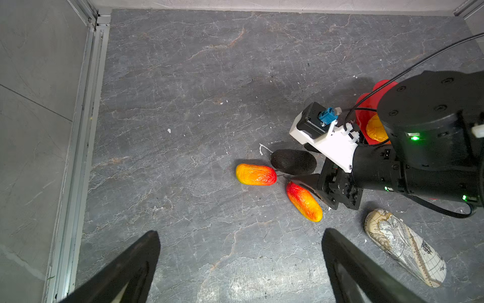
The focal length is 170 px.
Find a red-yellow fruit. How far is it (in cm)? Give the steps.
Location: (252, 175)
Endpoints: (235, 173), (276, 177)
Apparent span = sqrt((276 - 235)^2 + (177 - 173)^2) = 41 px
True span ≈ 8.2 cm
Distance from the camera = focal length * true span / apparent span = 170 * 8.2 / 41 = 34.0 cm
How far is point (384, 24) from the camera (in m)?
0.521
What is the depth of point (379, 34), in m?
0.508
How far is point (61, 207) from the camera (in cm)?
34.4
